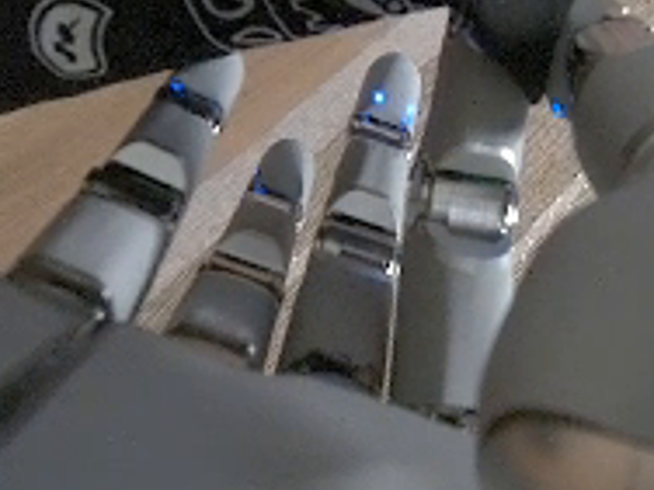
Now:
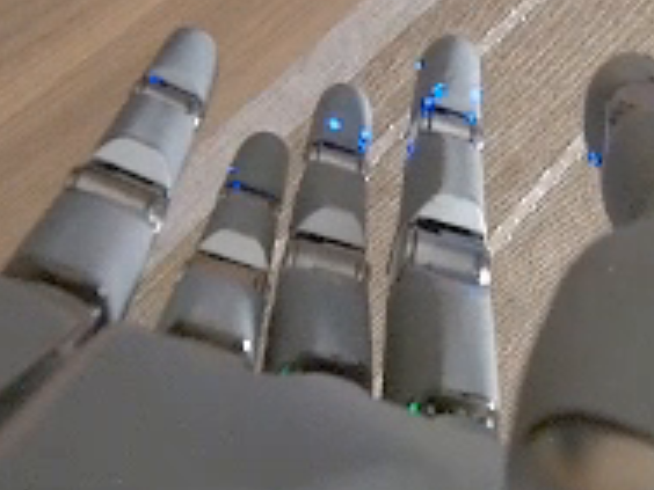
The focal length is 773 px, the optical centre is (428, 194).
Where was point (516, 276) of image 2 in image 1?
hidden
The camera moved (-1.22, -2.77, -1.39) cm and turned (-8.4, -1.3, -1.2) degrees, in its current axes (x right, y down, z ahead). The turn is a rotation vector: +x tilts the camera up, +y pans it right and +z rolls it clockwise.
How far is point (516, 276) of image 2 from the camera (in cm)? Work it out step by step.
Same point in image 1: hidden, so can't triangulate
Estimated depth ~ 55.2 cm
